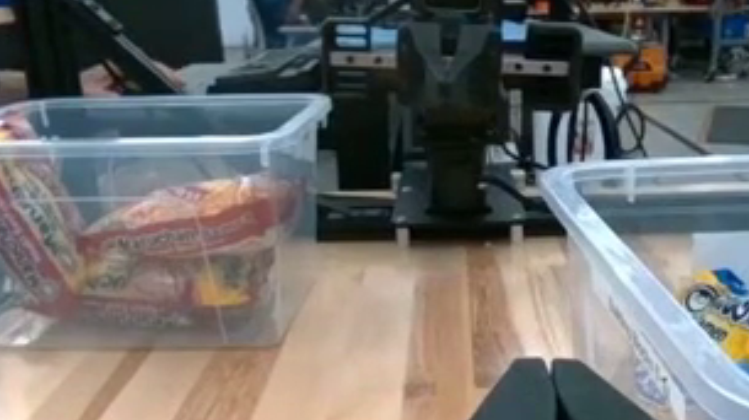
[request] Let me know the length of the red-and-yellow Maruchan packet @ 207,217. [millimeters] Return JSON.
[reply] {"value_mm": 128}
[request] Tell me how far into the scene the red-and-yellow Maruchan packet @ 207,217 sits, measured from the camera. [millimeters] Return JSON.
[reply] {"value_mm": 508}
